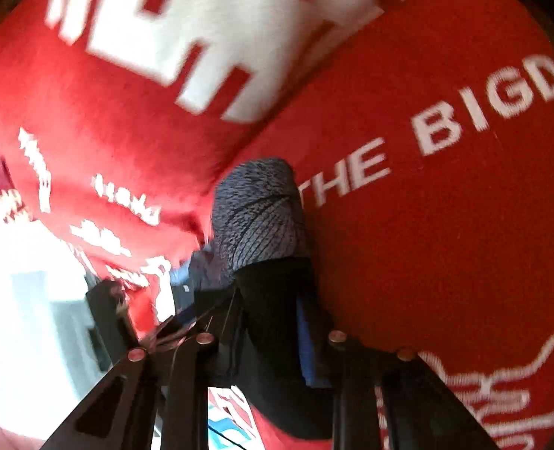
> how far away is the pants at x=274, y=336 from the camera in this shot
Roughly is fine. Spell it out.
Ninety-seven millimetres.
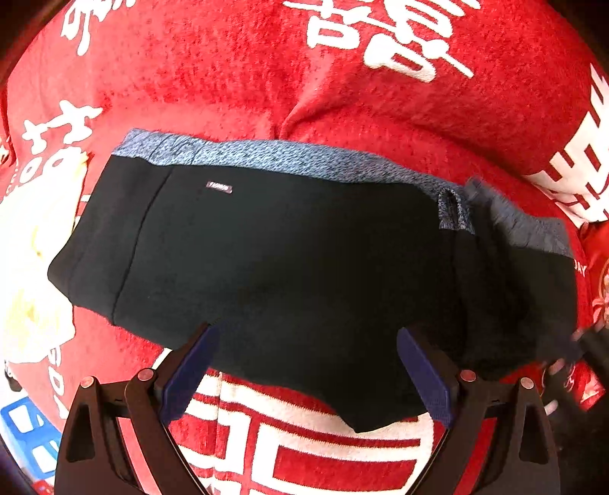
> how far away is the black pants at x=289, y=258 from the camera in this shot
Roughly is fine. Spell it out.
One hundred eighty-nine millimetres.
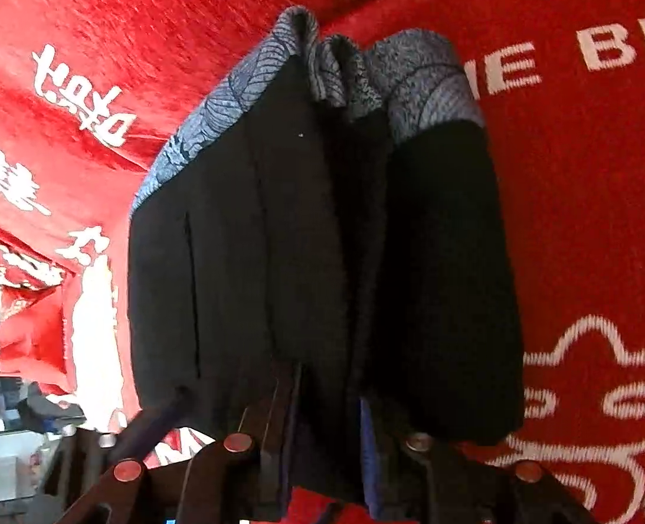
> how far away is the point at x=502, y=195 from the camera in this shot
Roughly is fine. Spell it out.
One hundred twenty-three millimetres.
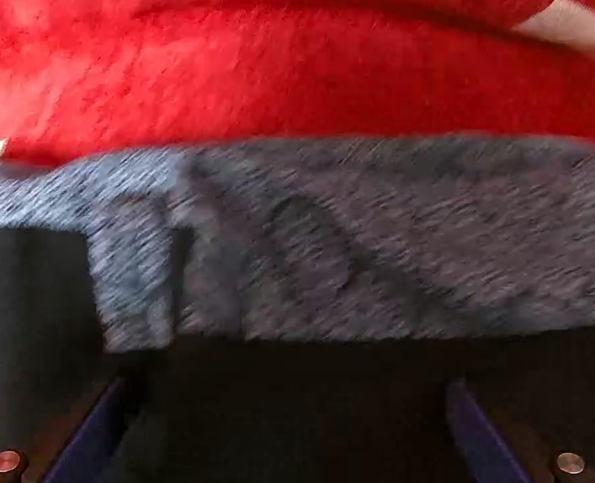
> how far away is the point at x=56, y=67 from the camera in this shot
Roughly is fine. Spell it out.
One hundred sixty-two millimetres.
